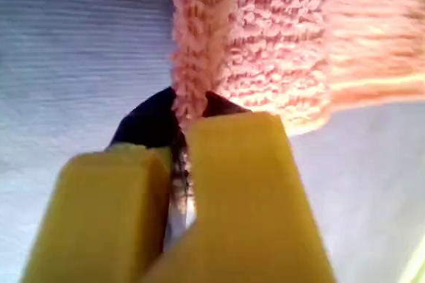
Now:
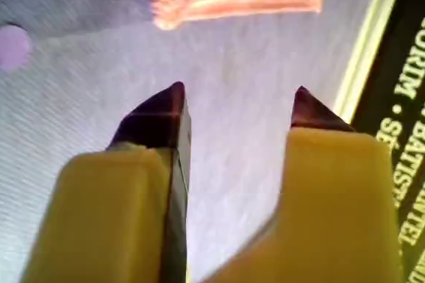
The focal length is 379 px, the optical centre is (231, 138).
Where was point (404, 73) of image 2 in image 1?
out of view
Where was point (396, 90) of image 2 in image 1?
out of view
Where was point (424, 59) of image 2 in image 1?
out of view
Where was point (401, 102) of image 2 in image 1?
out of view
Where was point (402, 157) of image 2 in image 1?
out of view
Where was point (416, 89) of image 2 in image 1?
out of view
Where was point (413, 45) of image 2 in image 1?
out of view
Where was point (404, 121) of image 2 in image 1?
out of view
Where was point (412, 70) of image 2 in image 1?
out of view
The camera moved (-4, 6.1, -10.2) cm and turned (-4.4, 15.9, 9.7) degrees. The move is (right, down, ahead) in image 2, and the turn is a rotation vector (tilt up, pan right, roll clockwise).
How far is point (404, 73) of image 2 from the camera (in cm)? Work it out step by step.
Same point in image 1: out of view, so can't triangulate
Depth by eye ≈ 50.5 cm
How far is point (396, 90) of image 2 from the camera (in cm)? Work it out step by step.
Same point in image 1: out of view, so can't triangulate
Depth by eye ≈ 51.8 cm
